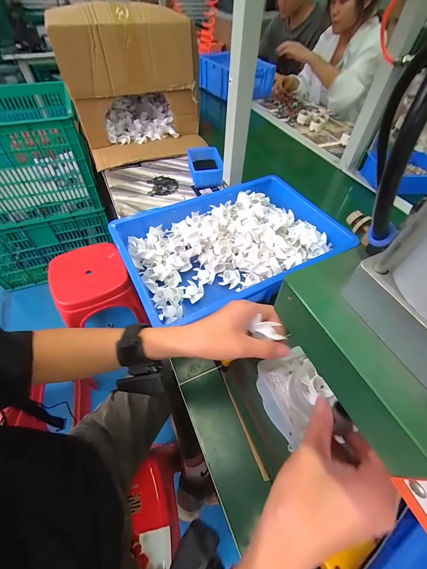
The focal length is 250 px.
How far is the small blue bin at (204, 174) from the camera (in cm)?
76.7
